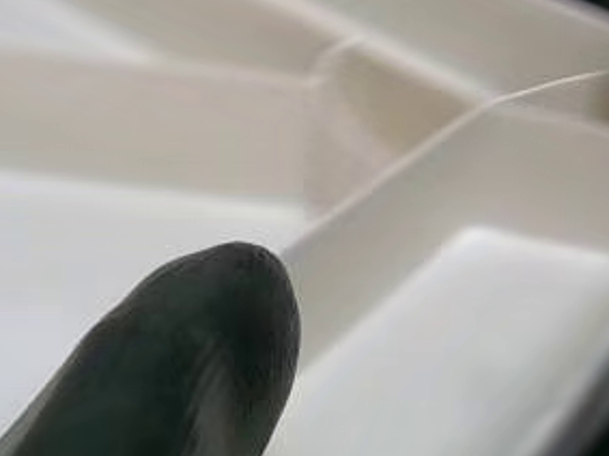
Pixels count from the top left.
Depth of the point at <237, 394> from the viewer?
8.1 cm
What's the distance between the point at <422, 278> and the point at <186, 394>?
9.4 cm
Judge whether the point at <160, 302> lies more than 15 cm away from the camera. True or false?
false
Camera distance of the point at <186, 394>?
7.1 cm
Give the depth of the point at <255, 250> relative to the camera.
10.0 cm
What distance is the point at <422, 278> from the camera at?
16.0 cm
